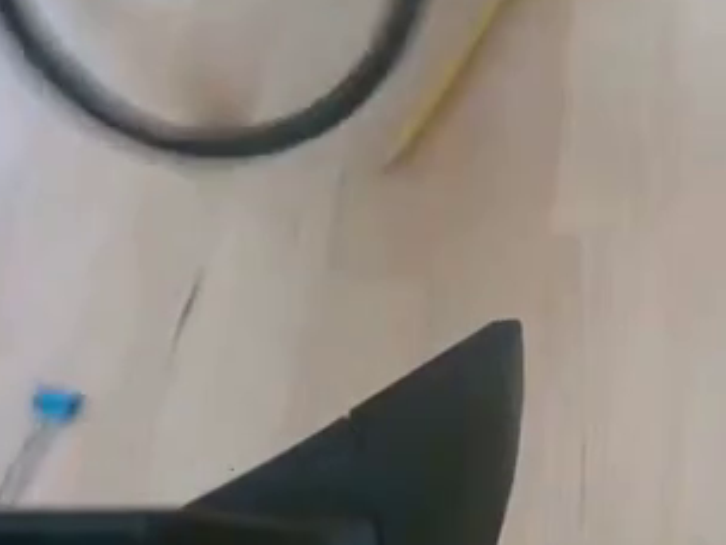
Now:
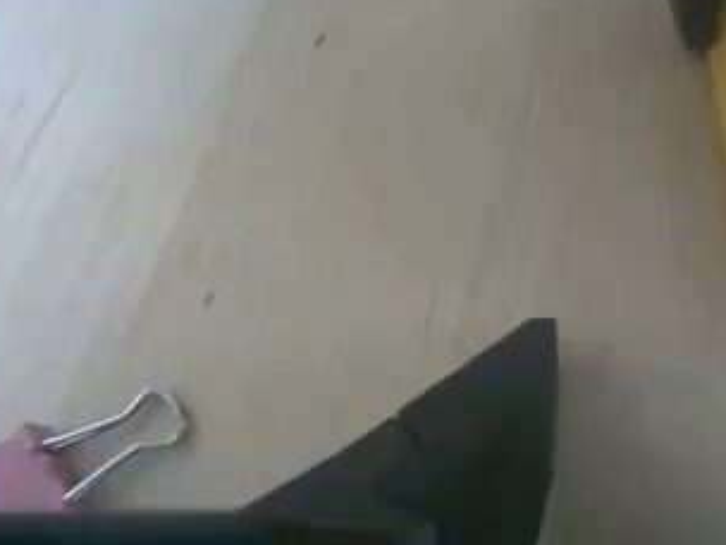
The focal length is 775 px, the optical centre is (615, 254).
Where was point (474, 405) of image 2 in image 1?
on the gripper
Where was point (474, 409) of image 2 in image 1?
on the gripper
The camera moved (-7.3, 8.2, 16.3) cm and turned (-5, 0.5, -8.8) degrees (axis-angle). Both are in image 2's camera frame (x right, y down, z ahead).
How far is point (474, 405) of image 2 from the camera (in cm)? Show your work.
Match in image 1: it moves with the camera, so can't triangulate
Depth ≈ 8.0 cm
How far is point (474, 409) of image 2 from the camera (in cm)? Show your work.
Match in image 1: it moves with the camera, so can't triangulate
Depth ≈ 7.9 cm
